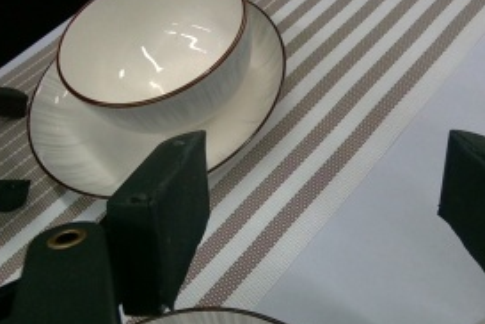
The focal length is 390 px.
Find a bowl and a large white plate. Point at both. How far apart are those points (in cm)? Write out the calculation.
Bowl: pixel (155, 48), depth ≈ 26.7 cm
Large white plate: pixel (89, 152), depth ≈ 26.5 cm
Difference across the image ≈ 8.4 cm
Depth difference = 26.7 - 26.5 = 0.2 cm
Total distance = sqrt(difference across the image^2 + depth difference^2) = sqrt(8.4^2 + 0.2^2) = 8.4 cm
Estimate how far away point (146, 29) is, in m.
0.268
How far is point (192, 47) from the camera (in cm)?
26.5
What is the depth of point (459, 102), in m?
0.257
